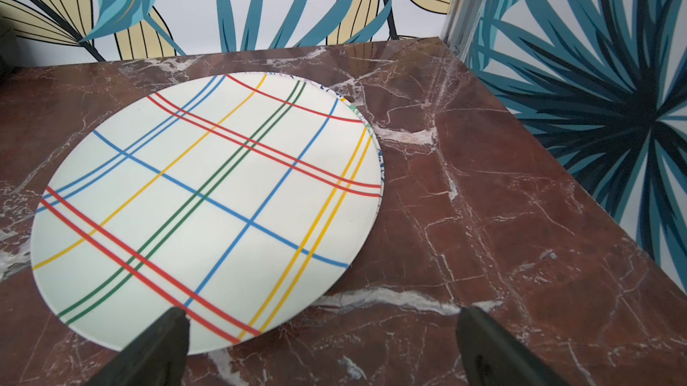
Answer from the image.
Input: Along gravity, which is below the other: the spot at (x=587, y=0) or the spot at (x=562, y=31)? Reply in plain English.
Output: It's the spot at (x=562, y=31).
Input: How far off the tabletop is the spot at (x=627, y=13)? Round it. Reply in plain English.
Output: Its height is 0.10 m.
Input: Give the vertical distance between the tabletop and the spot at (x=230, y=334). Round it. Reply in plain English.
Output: It's 0.02 m up.
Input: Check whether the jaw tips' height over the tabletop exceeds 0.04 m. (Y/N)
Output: Y
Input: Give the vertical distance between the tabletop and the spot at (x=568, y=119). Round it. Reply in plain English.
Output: Its height is 0.00 m.
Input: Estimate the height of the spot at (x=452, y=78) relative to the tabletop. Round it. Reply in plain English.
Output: Its height is 0.00 m.
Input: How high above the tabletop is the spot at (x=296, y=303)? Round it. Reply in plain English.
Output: Its height is 0.02 m.
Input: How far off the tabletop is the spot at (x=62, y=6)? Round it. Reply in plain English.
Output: It's 0.05 m up.
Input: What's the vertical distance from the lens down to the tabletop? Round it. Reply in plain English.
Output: It's 0.19 m up.
